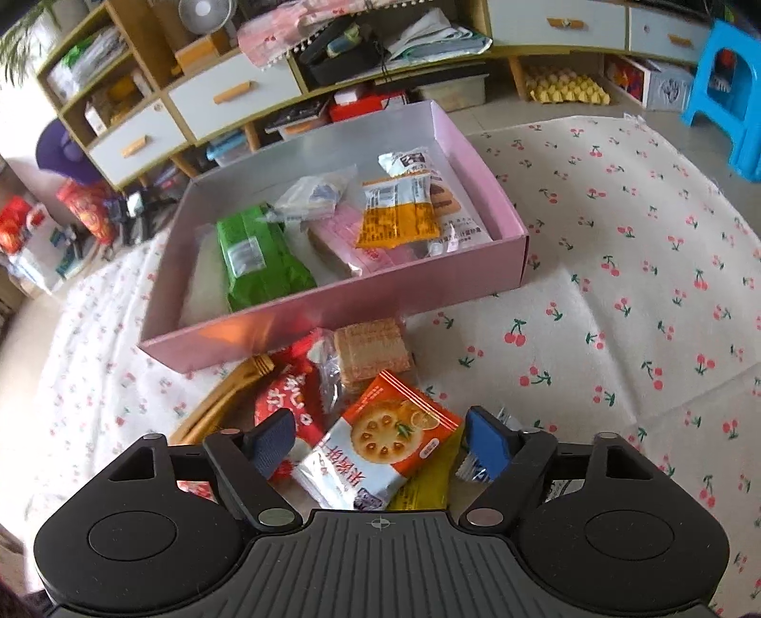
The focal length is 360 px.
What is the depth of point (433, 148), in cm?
30.7
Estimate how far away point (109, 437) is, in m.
0.23
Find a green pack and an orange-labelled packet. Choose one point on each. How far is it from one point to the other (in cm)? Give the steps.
Green pack: at (257, 257), depth ≈ 20.6 cm
Orange-labelled packet: at (400, 209), depth ≈ 21.2 cm
Difference in the image plane ≈ 9.3 cm
Depth difference = 21.2 − 20.6 = 0.6 cm
Total distance = √(difference in the image plane² + depth difference²) = √(9.3² + 0.6²) = 9.3 cm
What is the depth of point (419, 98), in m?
0.90
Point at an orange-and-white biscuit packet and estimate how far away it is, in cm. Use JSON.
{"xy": [376, 447], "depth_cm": 14.9}
